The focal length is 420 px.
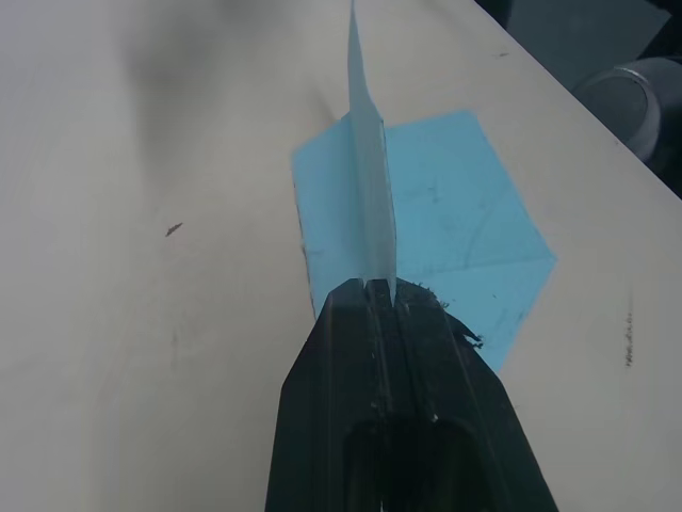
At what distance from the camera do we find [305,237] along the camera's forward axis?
0.152 meters

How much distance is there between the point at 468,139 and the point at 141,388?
5.94 inches

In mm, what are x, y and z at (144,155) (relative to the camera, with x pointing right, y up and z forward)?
(-93, 47, 197)

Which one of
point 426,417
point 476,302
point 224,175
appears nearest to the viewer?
point 426,417

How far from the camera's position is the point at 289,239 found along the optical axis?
0.156 metres

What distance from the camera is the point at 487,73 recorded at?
19.0 centimetres

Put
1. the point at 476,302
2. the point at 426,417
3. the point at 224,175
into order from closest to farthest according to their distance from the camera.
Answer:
the point at 426,417 < the point at 476,302 < the point at 224,175

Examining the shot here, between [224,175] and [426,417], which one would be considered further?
[224,175]

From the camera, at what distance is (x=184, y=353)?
140mm

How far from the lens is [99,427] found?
13.2cm

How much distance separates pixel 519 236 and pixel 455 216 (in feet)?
0.073

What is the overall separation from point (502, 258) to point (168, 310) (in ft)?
0.383

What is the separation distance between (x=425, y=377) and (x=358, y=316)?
17 millimetres

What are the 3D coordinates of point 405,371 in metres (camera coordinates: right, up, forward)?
(0.010, -0.017, 0.062)

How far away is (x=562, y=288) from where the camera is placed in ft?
0.423

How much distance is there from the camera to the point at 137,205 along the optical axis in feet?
0.592

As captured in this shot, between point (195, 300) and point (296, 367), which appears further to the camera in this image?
point (195, 300)

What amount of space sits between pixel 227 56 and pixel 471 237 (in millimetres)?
171

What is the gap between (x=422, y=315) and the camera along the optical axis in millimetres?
73

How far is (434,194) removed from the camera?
0.155m

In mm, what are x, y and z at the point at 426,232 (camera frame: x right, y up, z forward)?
(30, 8, 146)

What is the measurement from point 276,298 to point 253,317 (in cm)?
1.0

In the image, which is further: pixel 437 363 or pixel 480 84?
pixel 480 84
